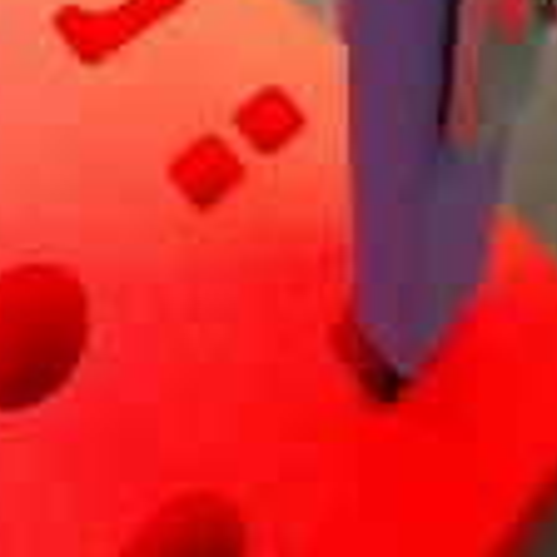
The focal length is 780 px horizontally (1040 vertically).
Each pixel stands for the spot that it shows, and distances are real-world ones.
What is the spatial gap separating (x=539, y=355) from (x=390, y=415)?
43 millimetres

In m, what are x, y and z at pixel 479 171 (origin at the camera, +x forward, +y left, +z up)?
(0.168, -0.045, 0.018)

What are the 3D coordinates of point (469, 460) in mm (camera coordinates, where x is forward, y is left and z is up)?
(196, -49, -35)

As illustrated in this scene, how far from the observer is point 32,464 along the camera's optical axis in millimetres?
204

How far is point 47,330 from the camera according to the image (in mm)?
245

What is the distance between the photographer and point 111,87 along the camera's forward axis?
26.1 centimetres

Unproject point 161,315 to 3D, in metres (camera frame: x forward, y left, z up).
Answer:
(0.220, 0.031, -0.007)

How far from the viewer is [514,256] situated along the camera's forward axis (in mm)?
222

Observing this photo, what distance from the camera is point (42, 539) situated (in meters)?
0.20

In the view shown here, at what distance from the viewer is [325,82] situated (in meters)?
0.26

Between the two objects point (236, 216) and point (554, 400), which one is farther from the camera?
point (236, 216)

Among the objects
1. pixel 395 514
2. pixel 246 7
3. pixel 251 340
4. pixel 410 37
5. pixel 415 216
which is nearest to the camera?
pixel 410 37

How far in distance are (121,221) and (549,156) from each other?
0.17 metres

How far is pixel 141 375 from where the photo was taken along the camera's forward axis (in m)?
0.21

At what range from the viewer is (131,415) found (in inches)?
8.18

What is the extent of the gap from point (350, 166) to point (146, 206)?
87mm

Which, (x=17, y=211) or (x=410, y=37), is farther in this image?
(x=17, y=211)

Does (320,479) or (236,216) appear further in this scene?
(236,216)

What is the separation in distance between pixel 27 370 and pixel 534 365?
151 millimetres

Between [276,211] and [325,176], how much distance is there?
0.059ft

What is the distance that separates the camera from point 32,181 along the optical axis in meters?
0.24

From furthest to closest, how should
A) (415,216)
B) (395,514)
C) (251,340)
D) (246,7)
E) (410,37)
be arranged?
(246,7) → (251,340) → (395,514) → (415,216) → (410,37)

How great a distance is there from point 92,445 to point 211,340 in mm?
36
